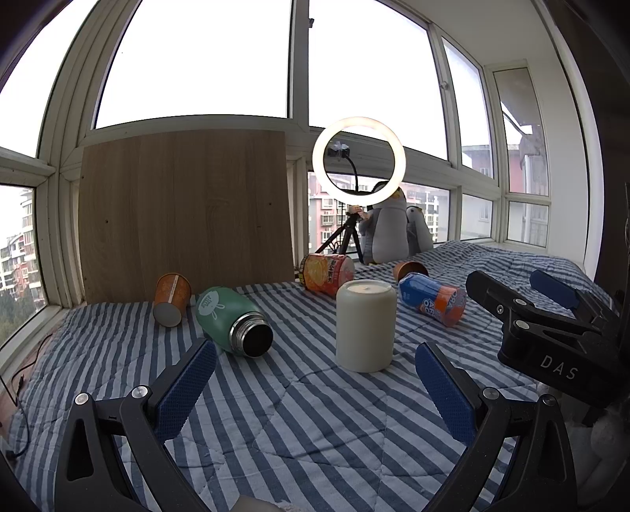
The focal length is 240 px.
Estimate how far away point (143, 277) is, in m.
0.457
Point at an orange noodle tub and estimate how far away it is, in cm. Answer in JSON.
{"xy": [326, 273], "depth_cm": 48.6}
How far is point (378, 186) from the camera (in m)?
0.793
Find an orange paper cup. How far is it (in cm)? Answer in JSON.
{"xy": [171, 299], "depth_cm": 34.9}
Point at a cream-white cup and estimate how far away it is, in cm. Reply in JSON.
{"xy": [365, 324], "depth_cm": 25.5}
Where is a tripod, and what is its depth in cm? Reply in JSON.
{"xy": [350, 231], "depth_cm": 70.1}
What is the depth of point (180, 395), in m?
0.072
